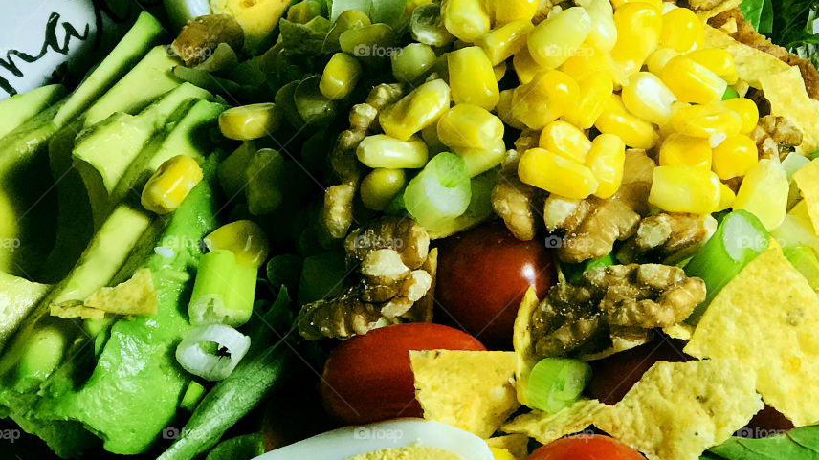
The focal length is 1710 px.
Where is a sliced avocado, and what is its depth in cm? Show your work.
Position in the image: (94, 273)
Opposite edges: (9, 407), (210, 101)
Span in the image = sqrt((210 - 9)^2 + (407 - 101)^2) = 366 px
Real span: about 6.7 cm
Distance = focal length * real span / span in the image = 1710 * 6.7 / 366 = 31.3 cm
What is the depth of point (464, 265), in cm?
31.1
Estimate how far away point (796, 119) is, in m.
0.326
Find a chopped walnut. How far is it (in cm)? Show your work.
Position in the image: (612, 309)
Opposite edges: (533, 332), (703, 282)
Span in the image = sqrt((703 - 533)^2 + (332 - 282)^2) = 177 px
Real span: about 3.1 cm
Distance = focal length * real span / span in the image = 1710 * 3.1 / 177 = 29.9 cm
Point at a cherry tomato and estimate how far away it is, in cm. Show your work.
Position in the image: (382, 371)
Opposite edges: (324, 405), (455, 329)
Span in the image = sqrt((455 - 324)^2 + (405 - 329)^2) = 151 px
Real span: about 2.7 cm
Distance = focal length * real span / span in the image = 1710 * 2.7 / 151 = 30.6 cm
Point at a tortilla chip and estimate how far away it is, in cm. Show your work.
Position in the image: (682, 409)
Opposite edges: (604, 431), (754, 387)
Span in the image = sqrt((754 - 604)^2 + (431 - 387)^2) = 156 px
Real span: about 2.6 cm
Distance = focal length * real span / span in the image = 1710 * 2.6 / 156 = 28.5 cm
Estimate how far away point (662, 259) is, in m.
0.308
